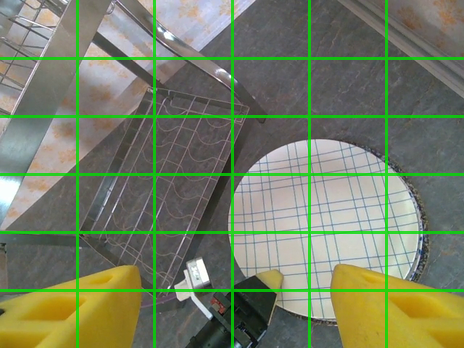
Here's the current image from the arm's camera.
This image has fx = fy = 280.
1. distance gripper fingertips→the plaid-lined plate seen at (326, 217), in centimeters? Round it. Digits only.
37
